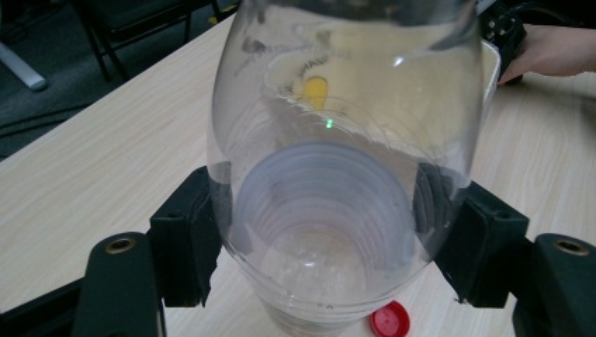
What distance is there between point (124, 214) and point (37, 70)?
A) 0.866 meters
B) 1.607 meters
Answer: B) 1.607 meters
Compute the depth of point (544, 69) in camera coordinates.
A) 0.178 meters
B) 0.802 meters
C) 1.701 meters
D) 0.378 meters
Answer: D) 0.378 meters
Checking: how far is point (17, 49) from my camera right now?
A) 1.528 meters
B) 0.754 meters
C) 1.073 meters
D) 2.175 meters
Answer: A) 1.528 meters
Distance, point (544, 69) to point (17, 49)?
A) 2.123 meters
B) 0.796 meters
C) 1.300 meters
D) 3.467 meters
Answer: A) 2.123 meters
